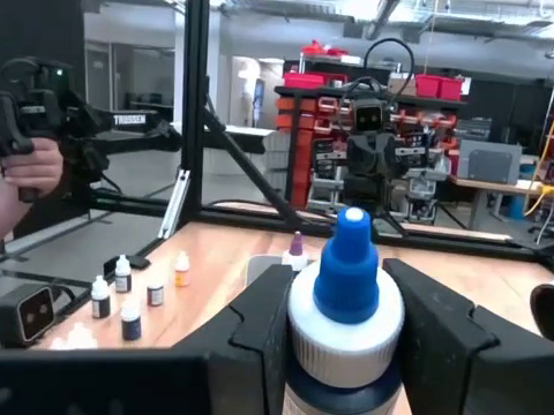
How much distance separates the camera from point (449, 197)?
2.54 m
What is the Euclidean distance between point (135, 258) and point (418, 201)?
1.99 m
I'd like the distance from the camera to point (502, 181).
2.11 m
